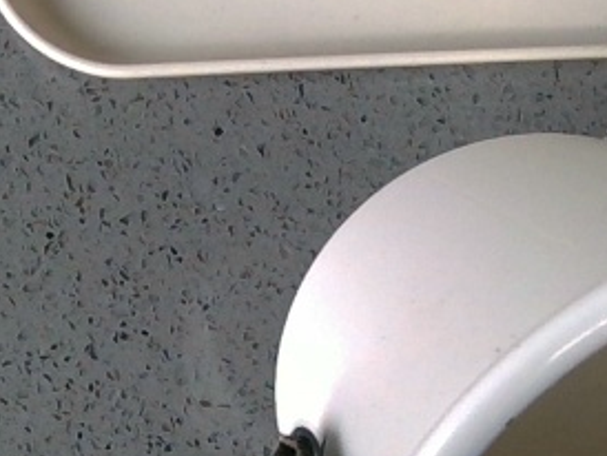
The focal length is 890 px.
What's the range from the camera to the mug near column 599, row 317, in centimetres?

6.4 centimetres

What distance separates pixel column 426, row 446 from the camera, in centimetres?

6.8 centimetres

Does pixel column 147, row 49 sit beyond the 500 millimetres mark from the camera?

no

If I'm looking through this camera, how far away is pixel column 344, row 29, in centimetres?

22.6 centimetres

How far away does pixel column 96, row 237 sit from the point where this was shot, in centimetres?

21.3 centimetres

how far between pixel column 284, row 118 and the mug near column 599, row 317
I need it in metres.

0.165 metres

